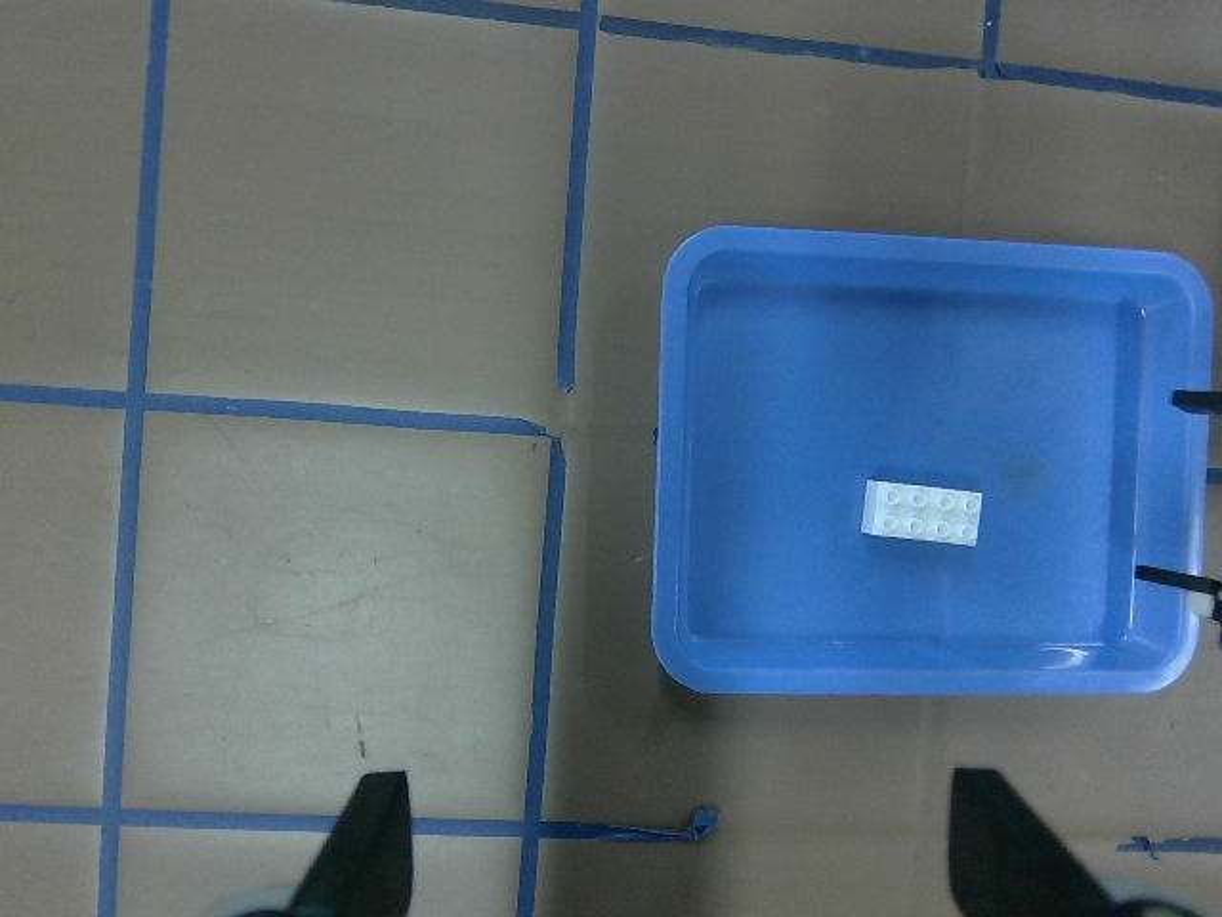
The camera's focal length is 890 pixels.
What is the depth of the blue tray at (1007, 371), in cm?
51.9
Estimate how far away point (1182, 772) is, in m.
0.57
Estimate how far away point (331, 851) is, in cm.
11.9
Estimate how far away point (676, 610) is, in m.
0.51
